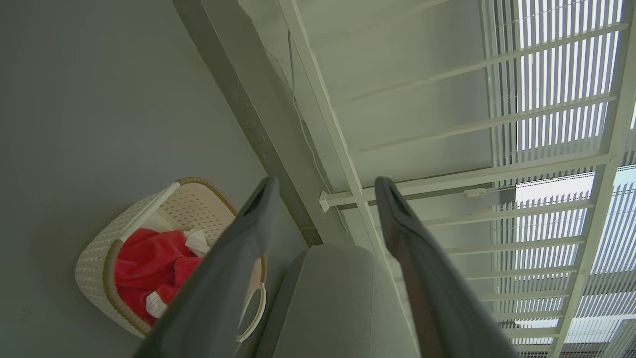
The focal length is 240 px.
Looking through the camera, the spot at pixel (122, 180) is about 42 centimeters away.
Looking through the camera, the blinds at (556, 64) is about 62 centimeters away.
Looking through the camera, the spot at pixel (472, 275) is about 112 centimeters away.
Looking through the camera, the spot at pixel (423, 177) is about 109 centimeters away.
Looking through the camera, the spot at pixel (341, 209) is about 125 centimeters away.
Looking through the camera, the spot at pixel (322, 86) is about 77 centimeters away.
